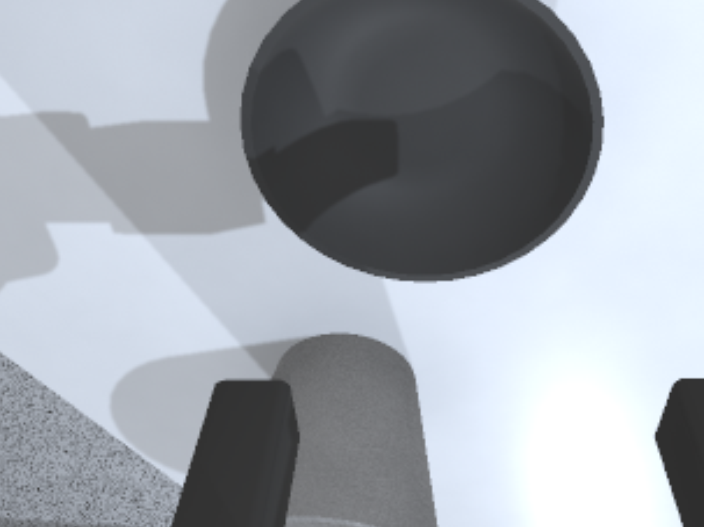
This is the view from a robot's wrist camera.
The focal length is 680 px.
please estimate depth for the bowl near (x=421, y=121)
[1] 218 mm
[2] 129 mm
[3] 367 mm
[1] 218 mm
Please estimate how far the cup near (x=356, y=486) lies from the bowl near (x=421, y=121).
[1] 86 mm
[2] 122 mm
[2] 122 mm
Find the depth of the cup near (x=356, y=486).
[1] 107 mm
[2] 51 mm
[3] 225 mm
[3] 225 mm
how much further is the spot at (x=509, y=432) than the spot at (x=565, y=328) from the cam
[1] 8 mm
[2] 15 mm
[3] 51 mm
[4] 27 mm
[3] 51 mm
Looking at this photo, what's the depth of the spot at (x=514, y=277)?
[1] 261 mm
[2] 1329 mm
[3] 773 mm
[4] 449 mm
[1] 261 mm
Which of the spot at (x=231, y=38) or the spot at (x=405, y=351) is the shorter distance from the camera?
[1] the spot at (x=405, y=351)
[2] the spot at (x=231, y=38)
[2] the spot at (x=231, y=38)
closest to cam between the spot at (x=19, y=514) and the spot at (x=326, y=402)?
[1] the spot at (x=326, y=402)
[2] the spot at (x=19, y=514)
[1] the spot at (x=326, y=402)
